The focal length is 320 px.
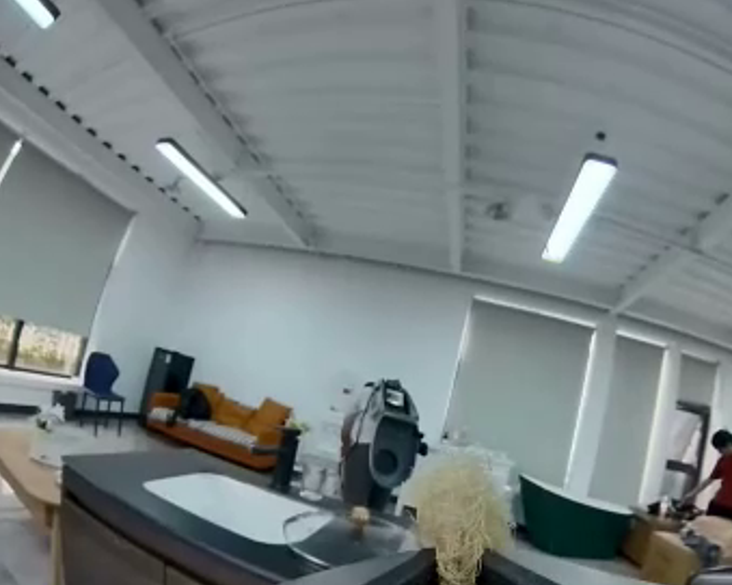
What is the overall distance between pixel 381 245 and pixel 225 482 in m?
3.453

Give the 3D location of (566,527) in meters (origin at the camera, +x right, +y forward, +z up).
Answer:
(1.704, 1.987, -2.008)

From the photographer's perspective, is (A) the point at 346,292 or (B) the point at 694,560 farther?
(A) the point at 346,292

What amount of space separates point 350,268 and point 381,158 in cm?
173.9

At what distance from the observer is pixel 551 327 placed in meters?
3.426

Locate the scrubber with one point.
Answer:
(456,583)

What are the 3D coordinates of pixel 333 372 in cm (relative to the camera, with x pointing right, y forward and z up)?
(-39.4, 378.6, -90.3)

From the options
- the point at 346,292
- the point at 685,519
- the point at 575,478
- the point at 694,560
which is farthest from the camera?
the point at 346,292

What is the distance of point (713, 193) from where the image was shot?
149.2 centimetres

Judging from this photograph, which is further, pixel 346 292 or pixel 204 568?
pixel 346 292

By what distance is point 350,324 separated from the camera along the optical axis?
3.964 meters

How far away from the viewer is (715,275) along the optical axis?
79.42 inches

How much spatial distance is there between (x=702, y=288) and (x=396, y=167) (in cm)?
314.1

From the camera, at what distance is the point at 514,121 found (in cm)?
192.5

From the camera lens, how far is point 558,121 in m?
1.775

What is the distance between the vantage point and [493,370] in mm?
3406

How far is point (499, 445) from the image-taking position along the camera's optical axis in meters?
3.061

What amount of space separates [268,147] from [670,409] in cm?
500.8
